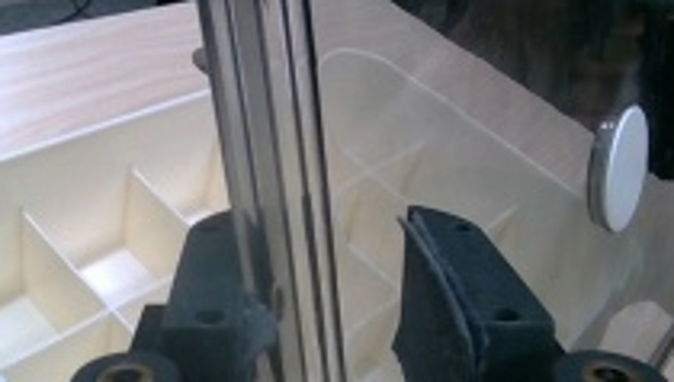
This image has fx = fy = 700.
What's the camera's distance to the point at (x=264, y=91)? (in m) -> The depth is 0.08 metres.
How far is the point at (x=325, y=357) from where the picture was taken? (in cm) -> 9 centimetres or so.
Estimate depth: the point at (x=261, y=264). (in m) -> It's roughly 0.08 metres from the lens.
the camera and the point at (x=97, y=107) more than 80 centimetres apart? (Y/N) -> N.
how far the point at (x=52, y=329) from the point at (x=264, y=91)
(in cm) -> Estimated: 25 centimetres.
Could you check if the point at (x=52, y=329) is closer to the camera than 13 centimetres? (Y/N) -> N.
